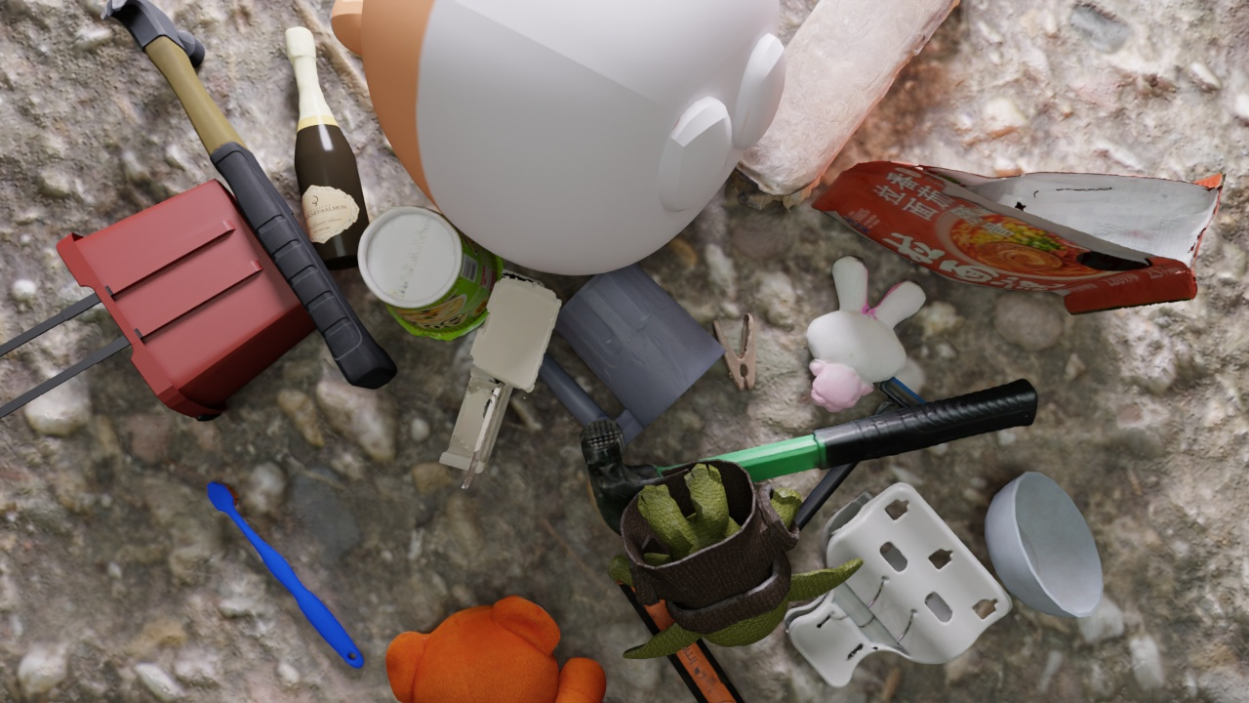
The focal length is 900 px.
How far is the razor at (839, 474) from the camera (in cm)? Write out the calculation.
Opposite edges: (919, 396), (796, 525)
Real span across the line of sight ≈ 13.7 cm
Span in pixels = √((919 - 796)² + (525 - 396)²) = 178 px
Distance from the camera = focal length × real span / span in pixels = 900 × 13.7 / 178 = 69.3 cm
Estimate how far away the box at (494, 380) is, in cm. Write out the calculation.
Opposite edges: (533, 279), (462, 487)
Real span across the line of sight ≈ 15.0 cm
Span in pixels = √((533 - 462)² + (487 - 279)²) = 220 px
Distance from the camera = focal length × real span / span in pixels = 900 × 15.0 / 220 = 61.4 cm
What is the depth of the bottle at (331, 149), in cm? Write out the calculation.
Opposite edges: (297, 27), (346, 268)
Real span across the line of sight ≈ 18.8 cm
Span in pixels = √((346 - 297)² + (268 - 27)²) = 246 px
Distance from the camera = focal length × real span / span in pixels = 900 × 18.8 / 246 = 68.8 cm
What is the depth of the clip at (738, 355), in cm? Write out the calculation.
Opposite edges: (732, 320), (747, 390)
Real span across the line of sight ≈ 5.5 cm
Span in pixels = √((747 - 732)² + (390 - 320)²) = 72 px
Distance from the camera = focal length × real span / span in pixels = 900 × 5.5 / 72 = 68.8 cm
